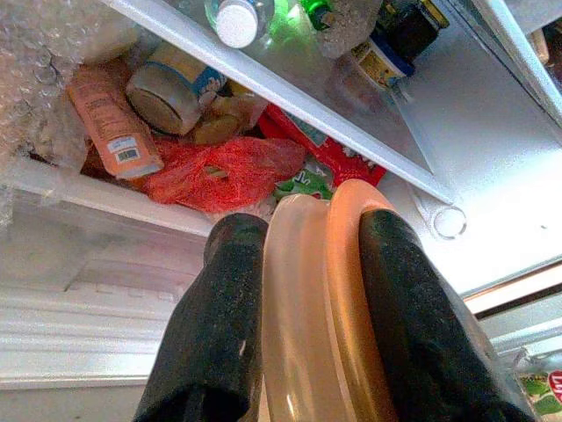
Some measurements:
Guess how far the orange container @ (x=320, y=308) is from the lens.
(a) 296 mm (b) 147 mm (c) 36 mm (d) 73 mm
d
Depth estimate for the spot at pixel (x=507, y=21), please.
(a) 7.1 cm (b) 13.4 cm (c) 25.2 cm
c
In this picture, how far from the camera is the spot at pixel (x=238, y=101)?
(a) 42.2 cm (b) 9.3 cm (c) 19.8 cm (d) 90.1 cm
a
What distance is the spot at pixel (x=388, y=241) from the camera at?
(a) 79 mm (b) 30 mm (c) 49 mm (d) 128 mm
a
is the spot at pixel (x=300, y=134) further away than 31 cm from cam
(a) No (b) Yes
b
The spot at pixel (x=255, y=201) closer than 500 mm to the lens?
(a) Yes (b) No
a
